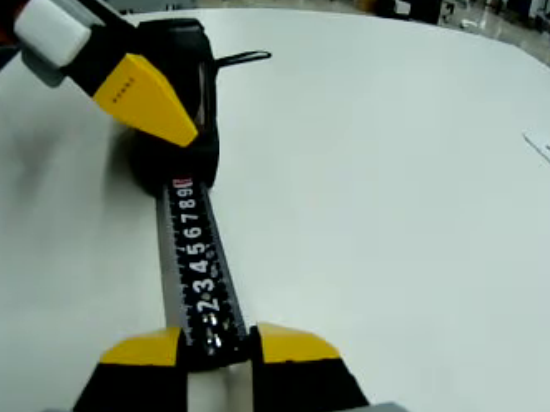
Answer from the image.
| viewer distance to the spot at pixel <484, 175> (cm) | 24.8 |
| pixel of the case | <198, 148> |
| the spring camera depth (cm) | not visible |
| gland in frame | NO |
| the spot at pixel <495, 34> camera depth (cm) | 372.9 |
